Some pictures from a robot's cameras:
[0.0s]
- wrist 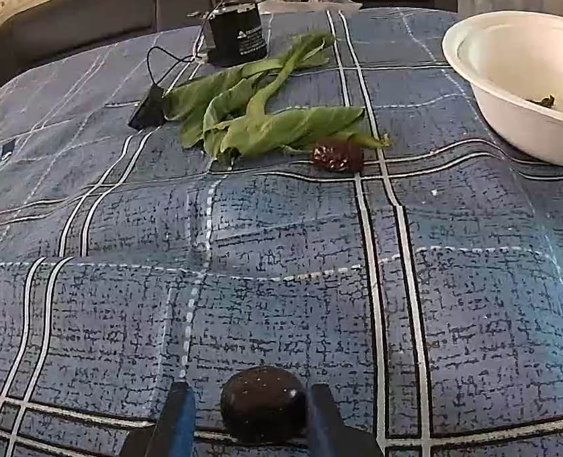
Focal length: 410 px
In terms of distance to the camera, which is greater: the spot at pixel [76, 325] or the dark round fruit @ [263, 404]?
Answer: The spot at pixel [76, 325] is farther.
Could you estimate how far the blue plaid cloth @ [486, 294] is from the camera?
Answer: Roughly 13.5cm from the viewpoint.
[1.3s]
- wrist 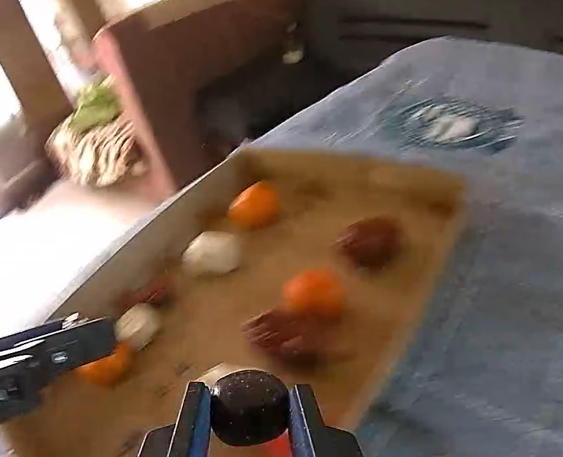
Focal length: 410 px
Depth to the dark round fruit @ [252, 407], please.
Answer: Roughly 10.7cm from the viewpoint.
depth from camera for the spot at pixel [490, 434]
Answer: I'd estimate 16.2cm.
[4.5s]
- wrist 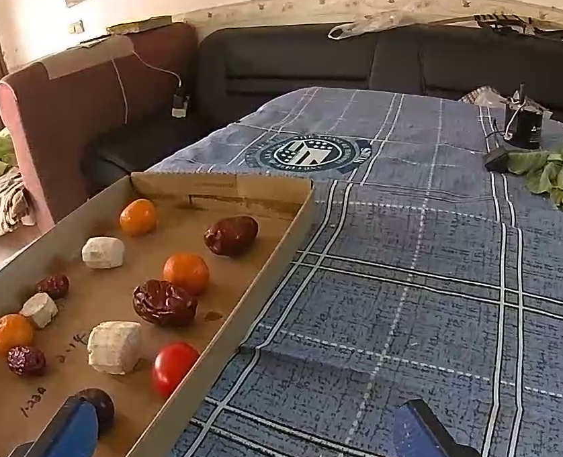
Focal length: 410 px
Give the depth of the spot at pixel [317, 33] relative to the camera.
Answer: 145.0cm.
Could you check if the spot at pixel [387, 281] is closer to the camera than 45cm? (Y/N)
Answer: Y
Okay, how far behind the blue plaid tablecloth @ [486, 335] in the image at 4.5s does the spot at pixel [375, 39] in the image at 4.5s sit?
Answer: Around 110.2cm, I think.
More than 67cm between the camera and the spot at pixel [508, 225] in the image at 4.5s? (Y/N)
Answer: N
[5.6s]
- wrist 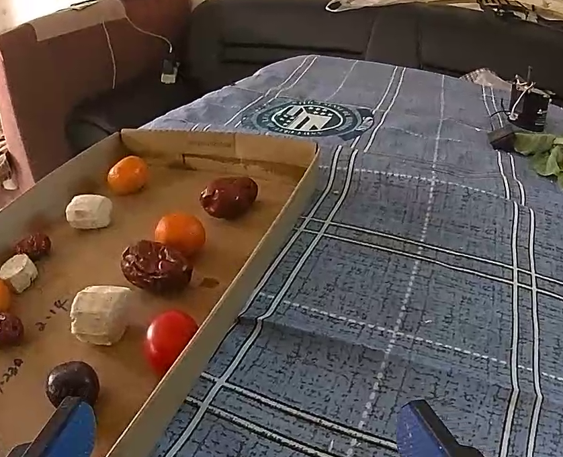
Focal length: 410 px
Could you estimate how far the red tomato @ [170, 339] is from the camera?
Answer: The red tomato @ [170, 339] sits about 17.6cm away.
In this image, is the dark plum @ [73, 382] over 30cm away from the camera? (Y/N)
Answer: N
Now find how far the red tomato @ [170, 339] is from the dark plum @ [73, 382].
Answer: About 5.1cm.
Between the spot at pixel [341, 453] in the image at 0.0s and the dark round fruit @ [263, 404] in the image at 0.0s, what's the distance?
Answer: Looks like 3.9cm.
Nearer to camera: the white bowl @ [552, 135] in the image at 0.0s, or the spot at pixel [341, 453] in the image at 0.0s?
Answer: The spot at pixel [341, 453] in the image at 0.0s is closer to the camera.
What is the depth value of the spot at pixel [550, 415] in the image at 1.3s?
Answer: Roughly 15.9cm from the viewpoint.
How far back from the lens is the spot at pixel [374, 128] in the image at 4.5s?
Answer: Roughly 57.8cm.
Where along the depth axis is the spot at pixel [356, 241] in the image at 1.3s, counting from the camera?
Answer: The spot at pixel [356, 241] in the image at 1.3s sits about 25.4cm away.
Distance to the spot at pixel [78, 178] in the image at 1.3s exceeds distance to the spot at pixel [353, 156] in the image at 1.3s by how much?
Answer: 204.2cm farther.
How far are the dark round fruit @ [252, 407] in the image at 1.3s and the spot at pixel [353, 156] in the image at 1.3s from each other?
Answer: Close to 23.9cm.
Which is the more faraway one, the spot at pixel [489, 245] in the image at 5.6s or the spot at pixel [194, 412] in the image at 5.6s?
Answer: The spot at pixel [489, 245] in the image at 5.6s is further.
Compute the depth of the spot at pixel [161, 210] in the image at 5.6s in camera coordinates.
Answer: The depth is 31.2cm.
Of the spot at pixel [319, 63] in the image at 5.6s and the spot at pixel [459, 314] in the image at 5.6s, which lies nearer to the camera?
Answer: The spot at pixel [459, 314] in the image at 5.6s is closer to the camera.
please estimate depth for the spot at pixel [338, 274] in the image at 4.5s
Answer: About 30.1cm from the camera.
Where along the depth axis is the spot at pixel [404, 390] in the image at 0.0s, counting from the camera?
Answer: I'd estimate 12.2cm.
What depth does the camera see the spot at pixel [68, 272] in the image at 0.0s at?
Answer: Looks like 17.0cm.
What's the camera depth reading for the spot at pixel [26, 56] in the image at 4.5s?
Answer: Approximately 263.2cm.
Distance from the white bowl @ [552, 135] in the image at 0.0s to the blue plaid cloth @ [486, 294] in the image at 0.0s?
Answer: About 10.8cm, straight-line.
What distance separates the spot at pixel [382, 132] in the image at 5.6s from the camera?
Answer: Its depth is about 45.0cm.
